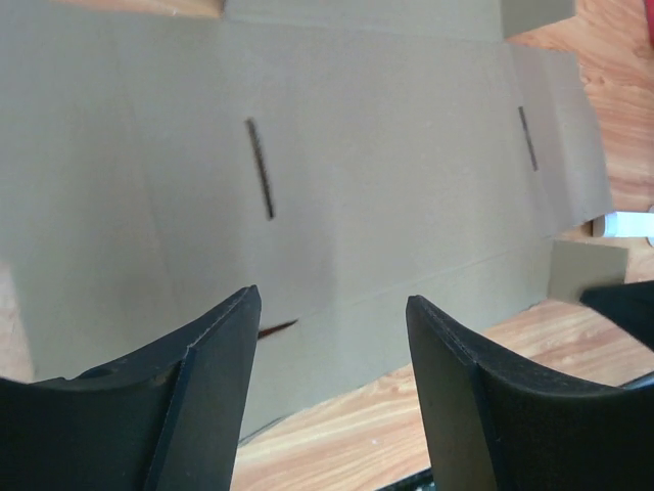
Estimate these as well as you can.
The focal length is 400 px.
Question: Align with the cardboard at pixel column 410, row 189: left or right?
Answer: right

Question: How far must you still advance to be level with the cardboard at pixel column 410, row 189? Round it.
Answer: 0.15 m

